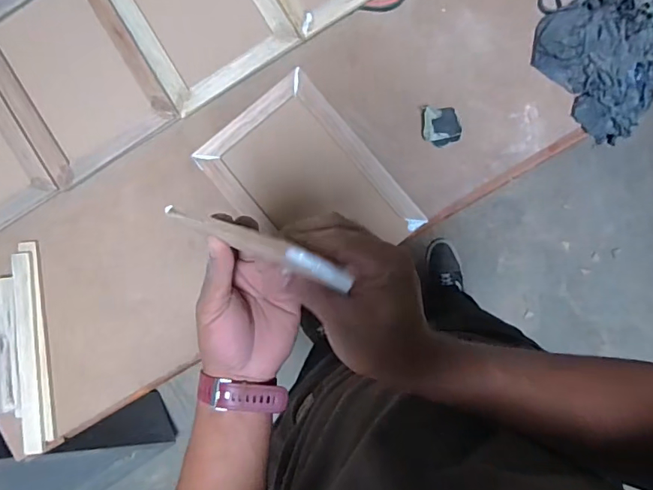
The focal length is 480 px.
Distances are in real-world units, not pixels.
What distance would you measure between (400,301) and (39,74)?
27.05 inches

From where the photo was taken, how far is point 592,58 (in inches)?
25.73

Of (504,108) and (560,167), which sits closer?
(504,108)

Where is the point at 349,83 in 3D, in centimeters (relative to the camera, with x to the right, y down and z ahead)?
(3.4, -24.1, 71.0)

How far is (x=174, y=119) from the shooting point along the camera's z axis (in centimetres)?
69.9

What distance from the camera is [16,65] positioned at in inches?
28.16

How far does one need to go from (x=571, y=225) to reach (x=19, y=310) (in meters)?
1.385

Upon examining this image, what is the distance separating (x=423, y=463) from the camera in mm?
322

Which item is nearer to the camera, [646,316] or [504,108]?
[504,108]

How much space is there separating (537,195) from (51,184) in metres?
1.259

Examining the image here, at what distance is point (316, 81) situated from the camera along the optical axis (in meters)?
0.703

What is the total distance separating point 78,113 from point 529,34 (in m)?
0.672

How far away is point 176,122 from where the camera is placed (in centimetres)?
70.1

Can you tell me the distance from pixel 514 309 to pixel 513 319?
30 mm

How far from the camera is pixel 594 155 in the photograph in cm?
138.5

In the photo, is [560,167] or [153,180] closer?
[153,180]

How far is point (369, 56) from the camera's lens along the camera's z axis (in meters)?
0.708

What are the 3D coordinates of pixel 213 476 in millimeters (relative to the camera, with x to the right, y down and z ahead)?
(-89, 183, 375)

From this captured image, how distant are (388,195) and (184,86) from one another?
34.1 centimetres

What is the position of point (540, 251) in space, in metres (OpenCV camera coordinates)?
(0.642, 0.019, 1.425)

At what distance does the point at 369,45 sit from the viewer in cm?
70.6
